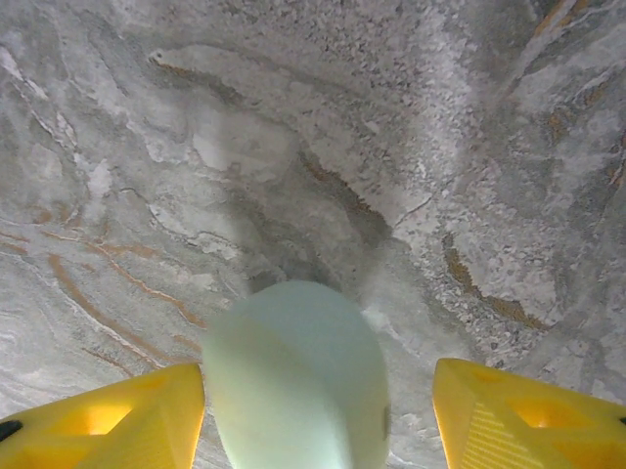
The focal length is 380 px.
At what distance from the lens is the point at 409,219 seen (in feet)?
0.310

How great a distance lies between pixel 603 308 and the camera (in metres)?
0.099

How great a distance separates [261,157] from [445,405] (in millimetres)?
72

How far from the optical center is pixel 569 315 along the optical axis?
101mm

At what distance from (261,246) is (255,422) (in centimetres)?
4.2

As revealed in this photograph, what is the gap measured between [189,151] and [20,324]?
2.94 inches

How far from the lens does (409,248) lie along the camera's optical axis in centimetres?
9.7

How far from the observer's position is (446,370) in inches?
3.35

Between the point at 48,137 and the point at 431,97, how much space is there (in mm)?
91

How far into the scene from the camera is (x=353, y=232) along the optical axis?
9.6 cm

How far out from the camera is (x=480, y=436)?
6.9 cm

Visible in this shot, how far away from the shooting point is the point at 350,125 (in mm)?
88

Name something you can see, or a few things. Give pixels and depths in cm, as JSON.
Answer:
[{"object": "charging case", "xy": [298, 376], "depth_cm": 8.2}]

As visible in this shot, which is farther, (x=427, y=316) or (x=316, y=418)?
(x=427, y=316)

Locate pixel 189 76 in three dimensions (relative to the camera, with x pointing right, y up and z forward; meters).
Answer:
(-0.028, 0.036, 0.086)

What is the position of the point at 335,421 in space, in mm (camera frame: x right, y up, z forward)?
(4, -40, 82)

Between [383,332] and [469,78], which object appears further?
[383,332]
